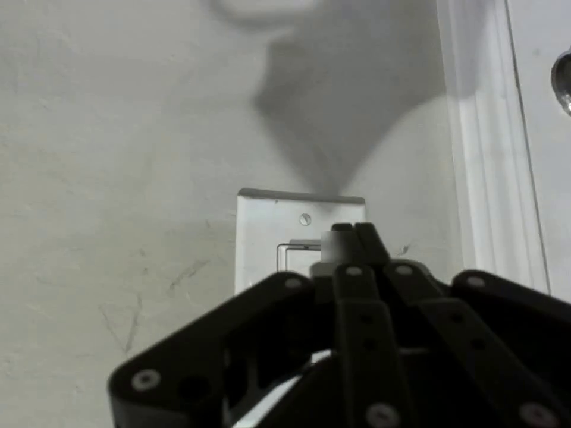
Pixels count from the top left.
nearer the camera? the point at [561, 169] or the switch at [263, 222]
switch at [263, 222]
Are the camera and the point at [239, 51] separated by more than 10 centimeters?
Yes
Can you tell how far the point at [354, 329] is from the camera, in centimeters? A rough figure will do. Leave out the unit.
9
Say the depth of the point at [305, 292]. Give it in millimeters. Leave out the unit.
118
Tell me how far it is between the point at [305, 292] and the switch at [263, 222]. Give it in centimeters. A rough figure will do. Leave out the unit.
13
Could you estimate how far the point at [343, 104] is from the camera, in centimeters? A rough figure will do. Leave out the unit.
29
